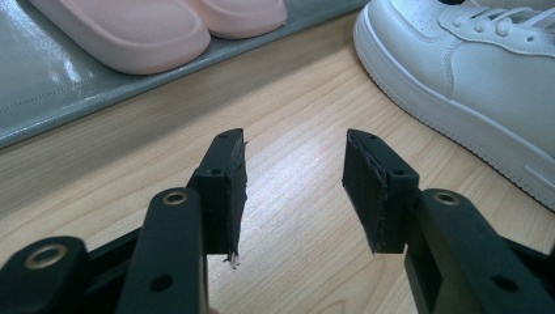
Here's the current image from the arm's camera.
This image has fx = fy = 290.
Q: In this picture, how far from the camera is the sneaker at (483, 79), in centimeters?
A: 23.1 cm.
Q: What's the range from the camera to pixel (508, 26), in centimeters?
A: 22.0 cm.
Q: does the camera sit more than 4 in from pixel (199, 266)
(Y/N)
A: N.
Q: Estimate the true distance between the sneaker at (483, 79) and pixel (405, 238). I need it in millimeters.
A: 217 mm.
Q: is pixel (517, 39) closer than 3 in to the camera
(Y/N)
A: N.
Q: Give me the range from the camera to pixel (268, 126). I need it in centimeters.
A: 22.0 cm.
